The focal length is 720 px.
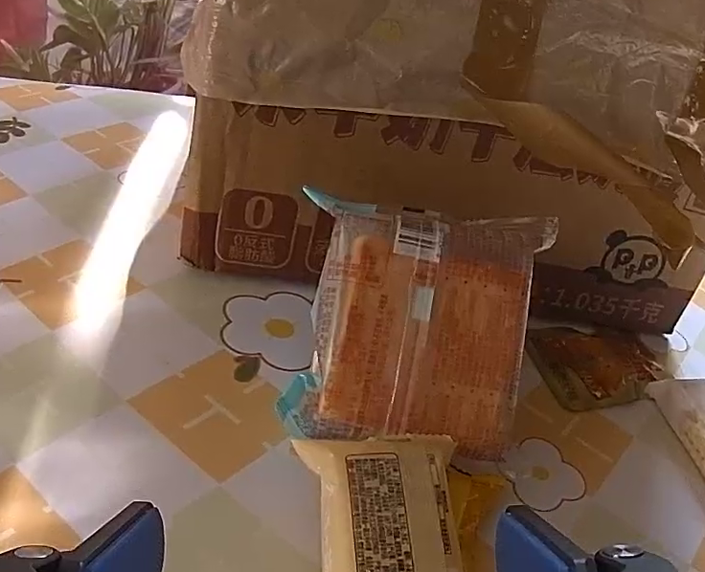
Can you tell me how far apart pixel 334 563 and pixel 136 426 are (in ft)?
0.344

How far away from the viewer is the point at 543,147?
0.285 meters

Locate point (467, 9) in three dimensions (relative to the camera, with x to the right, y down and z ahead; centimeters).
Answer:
(4.8, -11.5, 27.8)

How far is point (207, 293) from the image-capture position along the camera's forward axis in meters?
0.344

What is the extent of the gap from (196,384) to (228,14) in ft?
0.505

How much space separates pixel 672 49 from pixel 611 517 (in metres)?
0.210

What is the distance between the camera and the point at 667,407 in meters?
0.340

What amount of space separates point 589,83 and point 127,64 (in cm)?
88.6

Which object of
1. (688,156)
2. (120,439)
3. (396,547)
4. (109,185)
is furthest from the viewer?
(109,185)

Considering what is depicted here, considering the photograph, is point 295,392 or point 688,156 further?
point 688,156

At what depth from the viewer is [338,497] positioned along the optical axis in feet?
0.716

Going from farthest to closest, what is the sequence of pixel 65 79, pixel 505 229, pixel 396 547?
pixel 65 79 → pixel 505 229 → pixel 396 547

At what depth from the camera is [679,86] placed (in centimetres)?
30.3

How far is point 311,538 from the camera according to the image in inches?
9.66

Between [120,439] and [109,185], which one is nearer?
[120,439]

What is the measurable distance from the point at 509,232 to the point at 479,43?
0.265ft

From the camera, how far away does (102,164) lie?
1.392 feet

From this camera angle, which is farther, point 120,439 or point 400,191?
point 400,191

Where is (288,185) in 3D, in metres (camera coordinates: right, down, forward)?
(-0.029, -0.046, 0.324)

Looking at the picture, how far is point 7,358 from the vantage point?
27.9cm

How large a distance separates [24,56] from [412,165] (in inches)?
30.17

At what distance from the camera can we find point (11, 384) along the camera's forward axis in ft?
0.883

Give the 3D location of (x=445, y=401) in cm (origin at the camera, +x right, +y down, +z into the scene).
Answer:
(3.5, 4.3, 26.8)
